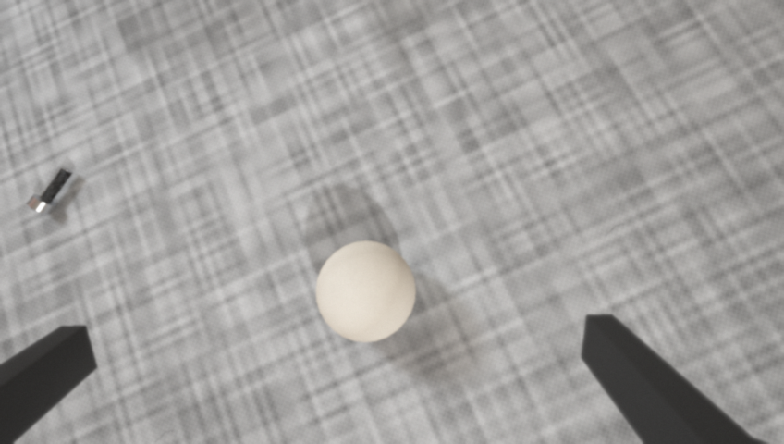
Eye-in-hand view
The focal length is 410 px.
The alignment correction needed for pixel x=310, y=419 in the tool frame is 2.7 cm left and 9.6 cm down.
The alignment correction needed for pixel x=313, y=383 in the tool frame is 2.6 cm left and 8.2 cm down.
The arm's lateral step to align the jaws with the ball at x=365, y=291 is 0.1 cm right.
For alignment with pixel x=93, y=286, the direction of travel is left.
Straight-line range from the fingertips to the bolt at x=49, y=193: 22.1 cm.
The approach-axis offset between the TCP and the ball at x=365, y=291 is 6.9 cm.
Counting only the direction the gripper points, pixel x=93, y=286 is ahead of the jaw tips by 12.2 cm.
